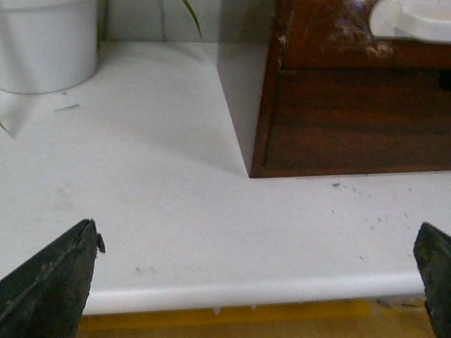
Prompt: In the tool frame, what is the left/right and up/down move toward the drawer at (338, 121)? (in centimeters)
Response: 9.8 to the right / 7.0 down

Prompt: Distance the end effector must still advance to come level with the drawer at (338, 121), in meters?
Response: 0.236

